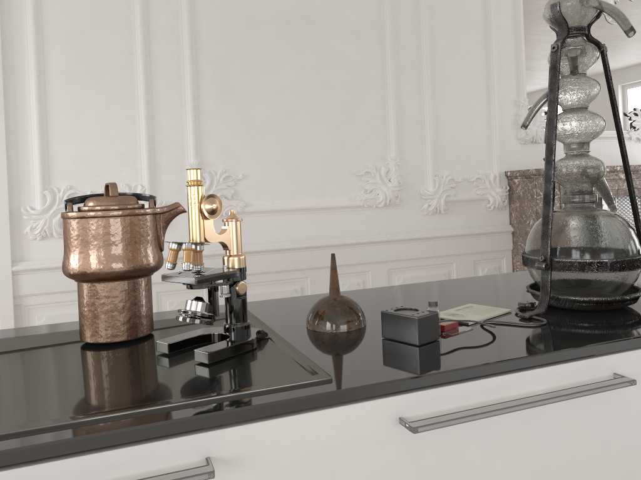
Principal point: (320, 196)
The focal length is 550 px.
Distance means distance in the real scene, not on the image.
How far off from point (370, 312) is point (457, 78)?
11.3ft

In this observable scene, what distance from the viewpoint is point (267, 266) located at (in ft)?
12.0

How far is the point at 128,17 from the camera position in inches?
133

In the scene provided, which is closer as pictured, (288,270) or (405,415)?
(405,415)

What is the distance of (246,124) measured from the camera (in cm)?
363

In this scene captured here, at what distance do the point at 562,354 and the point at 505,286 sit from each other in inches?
21.0

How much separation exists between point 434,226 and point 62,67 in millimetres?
2706

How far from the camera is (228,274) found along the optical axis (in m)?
0.87

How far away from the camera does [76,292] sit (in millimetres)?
3253

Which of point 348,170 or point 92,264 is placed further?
point 348,170

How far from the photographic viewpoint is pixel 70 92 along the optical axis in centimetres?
326

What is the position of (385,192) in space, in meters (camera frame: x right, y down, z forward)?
(0.46, -0.03, 3.94)

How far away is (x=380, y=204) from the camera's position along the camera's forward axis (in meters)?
3.94

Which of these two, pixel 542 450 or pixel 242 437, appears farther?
pixel 542 450

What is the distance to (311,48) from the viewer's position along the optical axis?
380cm

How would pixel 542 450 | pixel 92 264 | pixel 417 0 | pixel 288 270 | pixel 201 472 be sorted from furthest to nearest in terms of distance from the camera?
pixel 417 0 → pixel 288 270 → pixel 92 264 → pixel 542 450 → pixel 201 472

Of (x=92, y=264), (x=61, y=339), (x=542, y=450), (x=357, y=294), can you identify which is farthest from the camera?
(x=357, y=294)

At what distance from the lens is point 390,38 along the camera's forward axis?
3979 mm

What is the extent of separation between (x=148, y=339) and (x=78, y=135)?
2.62 m

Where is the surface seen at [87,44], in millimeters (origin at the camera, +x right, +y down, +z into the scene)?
(-1389, -906, 3297)

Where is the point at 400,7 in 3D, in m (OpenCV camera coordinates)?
(0.59, -1.38, 4.04)

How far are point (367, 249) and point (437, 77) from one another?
1.41 meters

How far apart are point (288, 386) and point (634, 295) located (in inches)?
27.4
